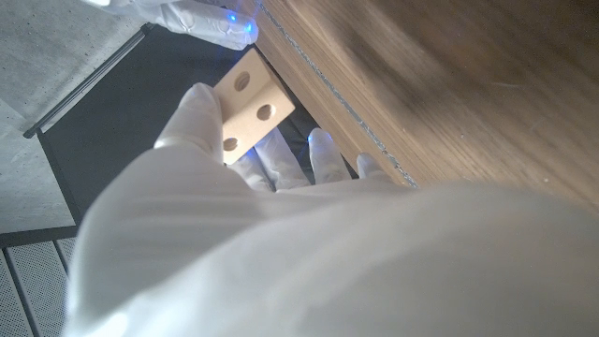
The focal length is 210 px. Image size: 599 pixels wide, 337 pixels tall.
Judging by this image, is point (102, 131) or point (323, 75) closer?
point (323, 75)

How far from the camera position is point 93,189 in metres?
0.710

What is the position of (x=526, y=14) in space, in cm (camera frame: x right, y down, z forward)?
(8.7, -5.5, 7.9)

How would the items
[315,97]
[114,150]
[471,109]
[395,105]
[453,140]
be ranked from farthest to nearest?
[114,150] > [315,97] > [395,105] > [453,140] > [471,109]

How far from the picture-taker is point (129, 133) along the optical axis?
0.710 metres

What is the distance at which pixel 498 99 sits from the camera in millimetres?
108

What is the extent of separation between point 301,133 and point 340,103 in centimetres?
27.4

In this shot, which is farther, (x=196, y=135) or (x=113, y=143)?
(x=113, y=143)

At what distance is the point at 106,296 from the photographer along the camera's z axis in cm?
4.6

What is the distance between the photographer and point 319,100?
0.403 metres

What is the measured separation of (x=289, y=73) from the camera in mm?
472

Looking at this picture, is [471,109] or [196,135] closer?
[196,135]

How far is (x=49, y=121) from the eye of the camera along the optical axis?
806mm

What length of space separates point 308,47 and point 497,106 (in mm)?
229

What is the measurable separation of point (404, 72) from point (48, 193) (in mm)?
1675

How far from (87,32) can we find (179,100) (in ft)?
1.267

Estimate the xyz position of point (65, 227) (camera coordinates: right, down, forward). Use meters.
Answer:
(-1.453, 0.318, 1.331)

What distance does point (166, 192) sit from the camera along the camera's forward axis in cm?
5.9

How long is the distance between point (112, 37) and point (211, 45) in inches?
15.80

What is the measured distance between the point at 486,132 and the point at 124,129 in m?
0.925

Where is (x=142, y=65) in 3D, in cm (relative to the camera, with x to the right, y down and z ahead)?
(-53.8, -35.2, 74.0)

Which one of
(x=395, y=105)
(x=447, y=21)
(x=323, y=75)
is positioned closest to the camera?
(x=447, y=21)

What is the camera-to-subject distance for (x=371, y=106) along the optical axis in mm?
232
